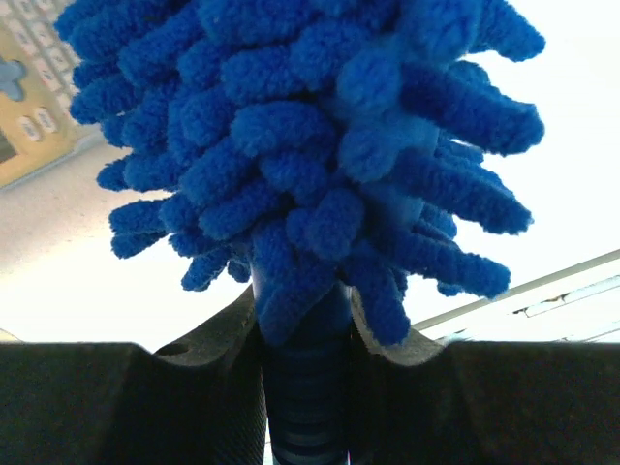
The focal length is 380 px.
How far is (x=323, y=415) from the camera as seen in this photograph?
10.1 centimetres

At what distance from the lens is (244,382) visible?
0.081 m

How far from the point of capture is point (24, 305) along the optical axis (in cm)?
23.5

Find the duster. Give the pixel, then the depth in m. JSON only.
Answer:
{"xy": [310, 145], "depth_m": 0.072}

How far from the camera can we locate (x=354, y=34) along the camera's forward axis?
0.210 ft

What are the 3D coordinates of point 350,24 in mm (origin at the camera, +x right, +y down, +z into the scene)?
(7, -35, 64)

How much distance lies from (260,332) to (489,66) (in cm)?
15.8

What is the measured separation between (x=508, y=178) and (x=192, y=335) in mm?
172

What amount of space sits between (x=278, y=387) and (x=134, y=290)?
160 mm

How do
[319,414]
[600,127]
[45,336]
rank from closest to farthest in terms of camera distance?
[319,414]
[600,127]
[45,336]

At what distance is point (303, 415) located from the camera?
101 millimetres

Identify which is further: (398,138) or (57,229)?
(57,229)

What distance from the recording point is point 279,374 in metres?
0.099

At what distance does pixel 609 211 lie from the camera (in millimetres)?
195

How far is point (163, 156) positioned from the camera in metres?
0.081

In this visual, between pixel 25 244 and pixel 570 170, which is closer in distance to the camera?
pixel 570 170

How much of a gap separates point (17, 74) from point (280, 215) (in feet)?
0.544

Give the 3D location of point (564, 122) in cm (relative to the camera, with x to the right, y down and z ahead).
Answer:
(12.1, -5.2, 18.0)
